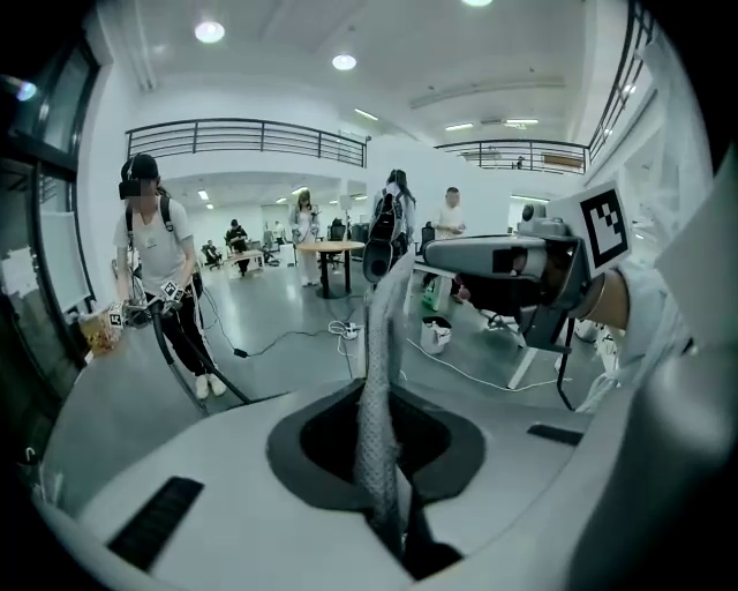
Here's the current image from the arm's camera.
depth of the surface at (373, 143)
Roughly 431.1 cm.
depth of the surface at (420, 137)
Roughly 568.3 cm.
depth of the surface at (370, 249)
Roughly 184.0 cm.
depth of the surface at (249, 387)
Roughly 107.6 cm.
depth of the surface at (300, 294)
Roughly 273.4 cm.
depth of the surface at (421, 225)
Roughly 417.7 cm.
